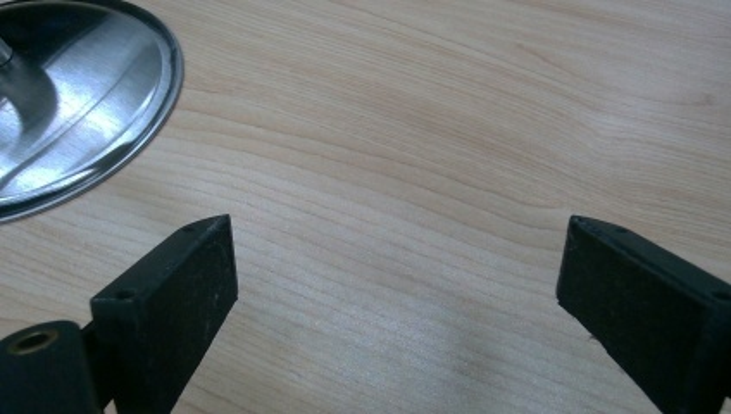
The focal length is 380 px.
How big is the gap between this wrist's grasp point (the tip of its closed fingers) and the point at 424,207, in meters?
0.044

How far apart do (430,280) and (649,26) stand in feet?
0.666

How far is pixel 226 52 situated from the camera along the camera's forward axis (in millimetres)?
195

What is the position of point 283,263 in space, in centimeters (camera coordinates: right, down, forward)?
(-3.0, 2.1, 14.0)

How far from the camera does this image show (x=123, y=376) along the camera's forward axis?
62 mm

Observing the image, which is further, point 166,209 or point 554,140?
point 554,140

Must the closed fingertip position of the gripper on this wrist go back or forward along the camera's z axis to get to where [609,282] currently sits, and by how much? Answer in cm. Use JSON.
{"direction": "back", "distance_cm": 4.0}

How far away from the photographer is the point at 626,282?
68 millimetres

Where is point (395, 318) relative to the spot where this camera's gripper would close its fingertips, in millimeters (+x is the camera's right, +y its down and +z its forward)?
(2, 32, 19)

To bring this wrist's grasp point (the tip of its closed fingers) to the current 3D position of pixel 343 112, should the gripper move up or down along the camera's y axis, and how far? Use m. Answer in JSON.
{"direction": "up", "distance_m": 0.051}

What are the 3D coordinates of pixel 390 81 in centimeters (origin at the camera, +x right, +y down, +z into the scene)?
(1.3, -6.2, 18.7)

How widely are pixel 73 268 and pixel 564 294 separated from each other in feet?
0.530

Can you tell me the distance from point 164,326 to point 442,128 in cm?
14.1

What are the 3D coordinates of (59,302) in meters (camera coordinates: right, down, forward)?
(-0.108, 0.034, 0.131)

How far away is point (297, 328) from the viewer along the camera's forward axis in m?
0.129

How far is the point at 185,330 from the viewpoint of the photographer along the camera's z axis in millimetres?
73

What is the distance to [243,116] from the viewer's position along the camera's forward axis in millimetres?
174

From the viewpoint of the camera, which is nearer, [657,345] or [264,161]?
[657,345]

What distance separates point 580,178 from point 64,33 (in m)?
0.261

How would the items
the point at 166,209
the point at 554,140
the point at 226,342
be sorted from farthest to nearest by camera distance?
the point at 554,140
the point at 166,209
the point at 226,342

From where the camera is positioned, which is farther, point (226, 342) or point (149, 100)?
point (149, 100)

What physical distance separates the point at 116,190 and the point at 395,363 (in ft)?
0.428

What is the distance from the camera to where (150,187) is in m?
0.155

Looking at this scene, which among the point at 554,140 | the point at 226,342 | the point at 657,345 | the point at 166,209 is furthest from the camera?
the point at 554,140

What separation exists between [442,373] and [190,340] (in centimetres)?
8.2

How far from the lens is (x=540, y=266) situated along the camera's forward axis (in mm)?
141

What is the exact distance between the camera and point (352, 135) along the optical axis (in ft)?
0.558
